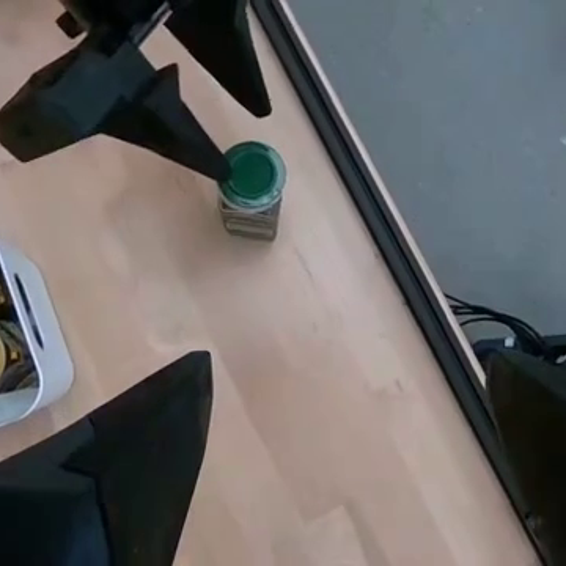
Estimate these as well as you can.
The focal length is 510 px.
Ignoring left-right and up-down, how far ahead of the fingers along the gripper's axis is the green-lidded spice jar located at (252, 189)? Roughly 231 mm ahead of the tips.
